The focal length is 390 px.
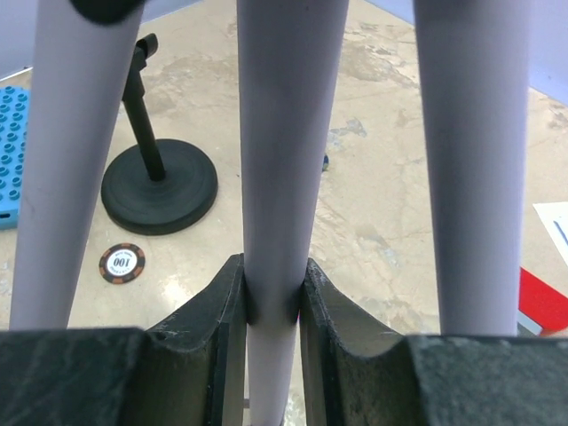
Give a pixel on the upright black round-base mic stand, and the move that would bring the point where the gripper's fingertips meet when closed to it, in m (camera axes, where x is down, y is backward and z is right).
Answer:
(160, 182), offset (-0.058, -0.227, -0.117)

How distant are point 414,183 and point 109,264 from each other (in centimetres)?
31.6

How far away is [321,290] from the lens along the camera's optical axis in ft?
0.342

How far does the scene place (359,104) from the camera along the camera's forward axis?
48.6 cm

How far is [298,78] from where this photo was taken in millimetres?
76

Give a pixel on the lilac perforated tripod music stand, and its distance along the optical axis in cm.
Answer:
(289, 133), 8.4 cm

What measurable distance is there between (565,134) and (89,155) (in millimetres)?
562

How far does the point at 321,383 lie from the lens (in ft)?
0.279

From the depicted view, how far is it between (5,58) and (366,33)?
50.8 centimetres

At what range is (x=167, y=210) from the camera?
0.359 meters

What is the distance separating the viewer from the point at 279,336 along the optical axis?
0.129 metres

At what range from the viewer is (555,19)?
0.494 m

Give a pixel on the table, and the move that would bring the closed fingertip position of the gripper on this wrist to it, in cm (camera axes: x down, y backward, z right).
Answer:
[391,204], offset (-3.7, -25.0, 11.5)

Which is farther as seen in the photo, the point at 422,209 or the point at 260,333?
the point at 422,209

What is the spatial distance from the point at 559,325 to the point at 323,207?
21.8 centimetres

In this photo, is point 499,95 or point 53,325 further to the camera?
point 53,325

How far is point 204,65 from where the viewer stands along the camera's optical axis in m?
0.515

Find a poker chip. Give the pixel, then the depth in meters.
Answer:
(122, 263), 0.341 meters

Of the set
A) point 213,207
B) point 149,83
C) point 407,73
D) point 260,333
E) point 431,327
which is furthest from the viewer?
point 407,73

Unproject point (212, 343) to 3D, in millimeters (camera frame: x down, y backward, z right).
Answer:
(24, -70, -13)

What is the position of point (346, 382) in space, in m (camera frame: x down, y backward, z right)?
(0.025, -0.055, 0.009)
